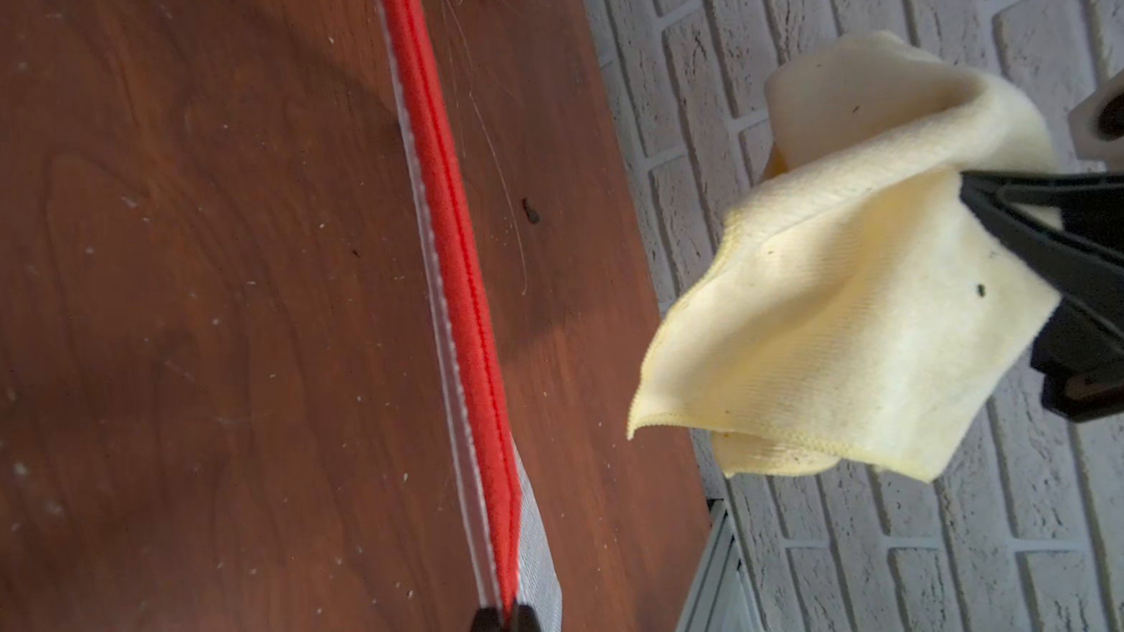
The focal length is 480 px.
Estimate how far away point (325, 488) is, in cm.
16.5
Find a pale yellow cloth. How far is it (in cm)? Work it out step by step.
Position in the image: (837, 345)
Opposite edges: (726, 217), (1022, 349)
Span in the image = sqrt((1022 - 726)^2 + (349 - 217)^2) = 324 px
True span ≈ 12.3 cm
Distance = focal length * true span / span in the image = 480 * 12.3 / 324 = 18.2 cm
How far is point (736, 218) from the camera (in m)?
0.19
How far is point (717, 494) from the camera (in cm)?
55.2
